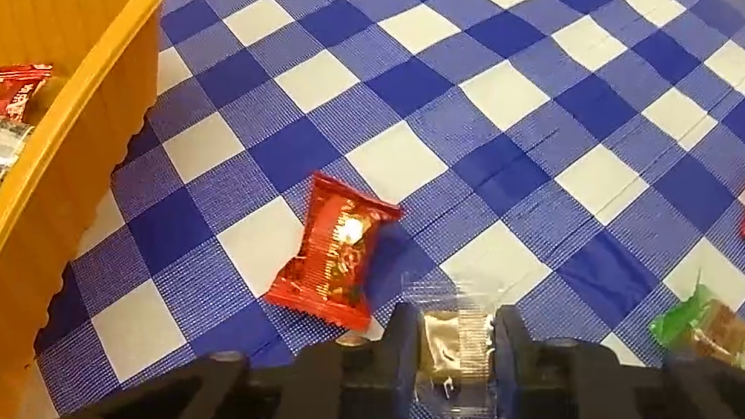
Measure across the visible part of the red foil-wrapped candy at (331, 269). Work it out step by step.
Physical size ≈ 4.2 cm
Endpoints: (313, 315), (363, 193)
Apparent size = √((363 - 313)² + (315 - 193)²) = 132 px
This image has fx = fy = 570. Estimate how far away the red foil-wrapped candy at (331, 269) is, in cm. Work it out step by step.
Depth = focal length · physical size / apparent size = 570 · 4.2 / 132 = 18.1 cm
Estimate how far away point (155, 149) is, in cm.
20.7
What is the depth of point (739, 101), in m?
0.242
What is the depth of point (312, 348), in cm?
9.9
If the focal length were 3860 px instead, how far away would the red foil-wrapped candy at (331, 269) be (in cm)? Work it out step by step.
Depth = focal length · physical size / apparent size = 3860 · 4.2 / 132 = 122.8 cm
